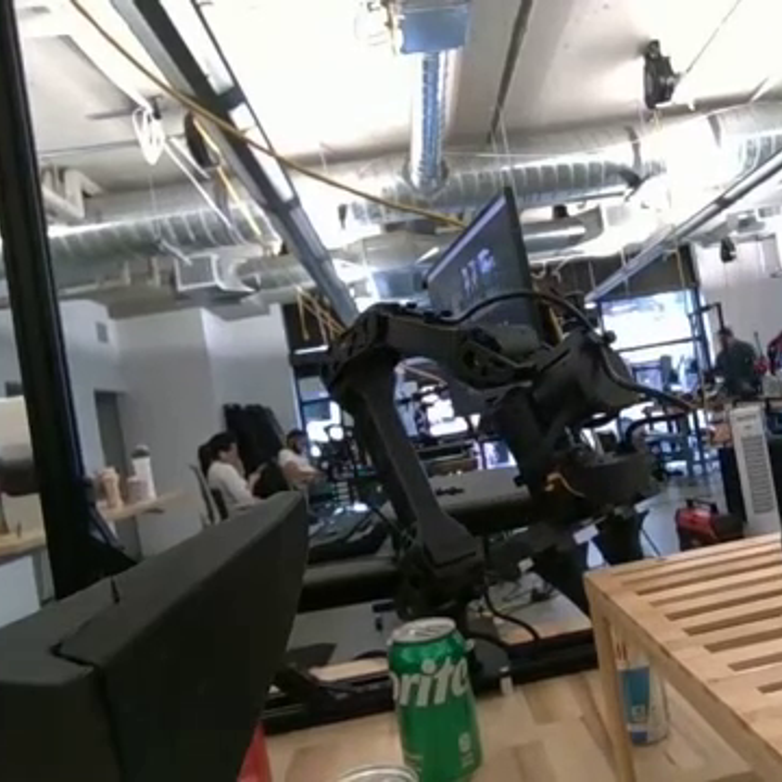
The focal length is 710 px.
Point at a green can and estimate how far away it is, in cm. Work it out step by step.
Pixel: (429, 663)
Edge pixels: (397, 707), (472, 694)
Size in pixels = sqrt((472 - 397)^2 + (707 - 694)^2) = 76 px
Real size ≈ 6.1 cm
Depth = focal length * real size / size in pixels = 710 * 6.1 / 76 = 57.0 cm
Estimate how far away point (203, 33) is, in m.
2.952
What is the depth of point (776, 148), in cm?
475.5
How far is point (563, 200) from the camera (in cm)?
477.8
